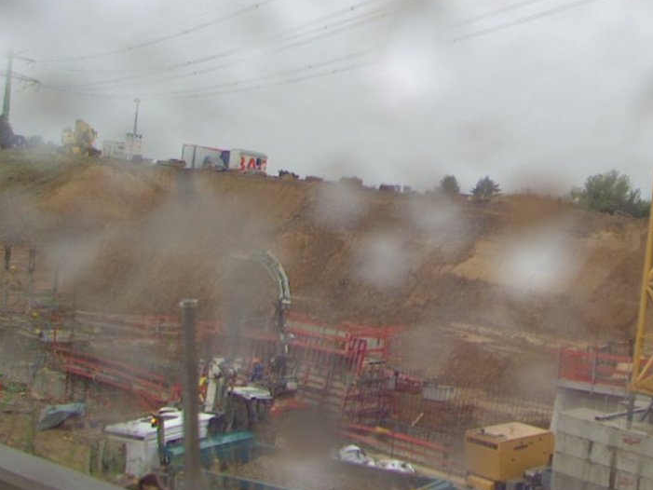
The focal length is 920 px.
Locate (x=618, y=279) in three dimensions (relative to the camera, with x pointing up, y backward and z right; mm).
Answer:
(-2235, -59976, 19639)

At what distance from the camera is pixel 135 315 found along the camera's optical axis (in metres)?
2.64

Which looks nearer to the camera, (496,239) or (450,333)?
(450,333)

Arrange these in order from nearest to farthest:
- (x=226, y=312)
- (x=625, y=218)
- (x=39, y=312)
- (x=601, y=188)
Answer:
(x=39, y=312)
(x=226, y=312)
(x=625, y=218)
(x=601, y=188)

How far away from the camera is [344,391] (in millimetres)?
42136

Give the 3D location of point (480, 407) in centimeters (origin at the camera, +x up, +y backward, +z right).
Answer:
(-790, -4577, 779)

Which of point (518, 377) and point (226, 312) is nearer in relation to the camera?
point (226, 312)

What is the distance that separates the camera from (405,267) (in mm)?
2984

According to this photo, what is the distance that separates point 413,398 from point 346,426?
7.71 metres

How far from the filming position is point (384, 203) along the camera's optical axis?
2959 mm

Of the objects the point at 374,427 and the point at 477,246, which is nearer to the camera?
the point at 374,427

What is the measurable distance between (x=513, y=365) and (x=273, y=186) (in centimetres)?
5000

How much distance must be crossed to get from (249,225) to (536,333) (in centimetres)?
5677

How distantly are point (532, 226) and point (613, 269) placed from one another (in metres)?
9.19

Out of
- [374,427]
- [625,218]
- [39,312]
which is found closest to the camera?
[39,312]

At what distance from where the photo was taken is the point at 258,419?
28667 mm

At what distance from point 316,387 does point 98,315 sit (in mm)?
38710

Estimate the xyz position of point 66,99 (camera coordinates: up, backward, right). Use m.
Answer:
(0.39, -2.69, -0.72)

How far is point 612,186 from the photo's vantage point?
7736 cm

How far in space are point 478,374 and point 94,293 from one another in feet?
164

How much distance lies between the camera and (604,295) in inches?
2338

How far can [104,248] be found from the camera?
2.61m

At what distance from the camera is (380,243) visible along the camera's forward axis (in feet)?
9.84
